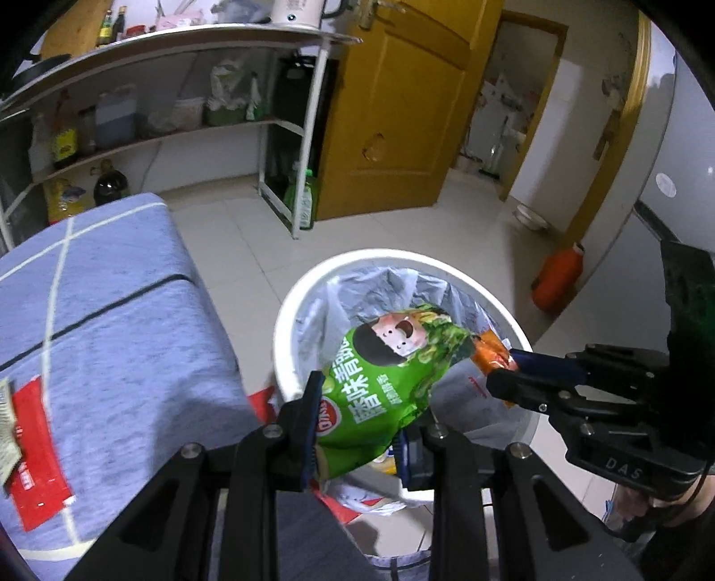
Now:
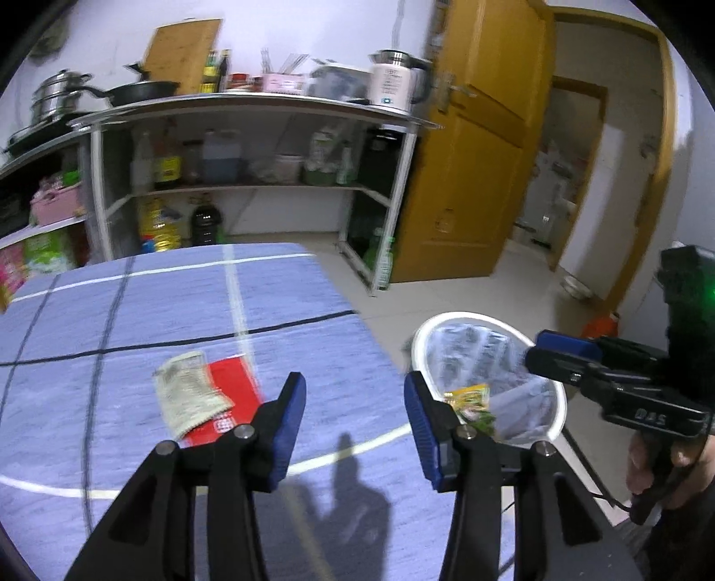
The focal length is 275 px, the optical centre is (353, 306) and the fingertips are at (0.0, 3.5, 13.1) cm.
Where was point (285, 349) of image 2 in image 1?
[82, 356]
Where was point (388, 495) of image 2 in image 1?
out of view
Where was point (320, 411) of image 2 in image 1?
[104, 462]
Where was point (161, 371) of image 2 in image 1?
out of view
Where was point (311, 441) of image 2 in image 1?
[98, 509]
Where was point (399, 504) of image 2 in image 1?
out of view
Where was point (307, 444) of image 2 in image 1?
[93, 515]
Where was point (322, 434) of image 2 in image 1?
[110, 499]
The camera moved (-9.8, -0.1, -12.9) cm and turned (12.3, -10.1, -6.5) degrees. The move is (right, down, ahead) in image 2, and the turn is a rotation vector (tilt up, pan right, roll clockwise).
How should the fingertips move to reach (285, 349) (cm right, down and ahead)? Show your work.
Match in image 1: (82, 356)
Lens distortion: too large to triangulate
Depth ~ 26.5 cm
Right of the camera ~ -6.7 cm
Down from the camera ~ 4.2 cm
Offset = (right, down, depth) - fingertips = (-6.7, 4.2, 26.5) - (0.0, 3.5, 13.1) = (-6.7, 0.7, 13.4) cm
Between the fingers? no
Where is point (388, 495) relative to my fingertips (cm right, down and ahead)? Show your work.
Match in image 1: out of view, so can't triangulate
Depth ~ 16.4 cm
Right of the camera ~ 2.5 cm
Down from the camera ~ 13.6 cm
Offset = (right, down, depth) - fingertips = (2.5, 13.6, 16.4) - (0.0, 3.5, 13.1) = (2.5, 10.1, 3.3) cm
Between the fingers? no
